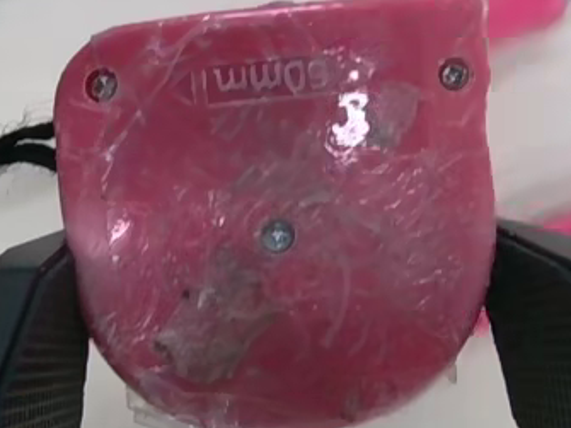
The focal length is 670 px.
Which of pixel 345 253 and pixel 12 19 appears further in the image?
pixel 12 19

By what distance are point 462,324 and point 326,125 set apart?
1.25 inches

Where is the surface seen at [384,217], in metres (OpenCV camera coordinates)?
(0.012, 0.000, 0.088)

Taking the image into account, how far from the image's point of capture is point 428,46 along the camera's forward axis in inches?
3.43

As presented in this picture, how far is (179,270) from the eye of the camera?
86 mm

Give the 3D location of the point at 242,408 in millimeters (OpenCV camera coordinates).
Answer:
(-6, 25, 88)

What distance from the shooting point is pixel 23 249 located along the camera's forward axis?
0.293 feet

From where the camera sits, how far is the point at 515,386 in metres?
0.10

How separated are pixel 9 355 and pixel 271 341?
34 mm

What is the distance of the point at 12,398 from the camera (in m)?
0.06

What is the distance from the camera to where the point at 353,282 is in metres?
0.09

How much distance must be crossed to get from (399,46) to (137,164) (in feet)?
0.12

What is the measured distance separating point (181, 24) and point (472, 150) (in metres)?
0.04

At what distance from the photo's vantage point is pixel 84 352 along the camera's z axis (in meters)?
0.09

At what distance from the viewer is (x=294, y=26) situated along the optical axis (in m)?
0.09

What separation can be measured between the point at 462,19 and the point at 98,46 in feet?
0.15

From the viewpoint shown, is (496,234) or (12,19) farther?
(12,19)

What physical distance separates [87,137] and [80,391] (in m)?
0.04

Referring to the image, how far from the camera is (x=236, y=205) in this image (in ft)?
0.28

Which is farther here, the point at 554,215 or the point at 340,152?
the point at 554,215

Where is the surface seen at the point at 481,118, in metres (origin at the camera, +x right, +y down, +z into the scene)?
(0.025, -0.013, 0.090)
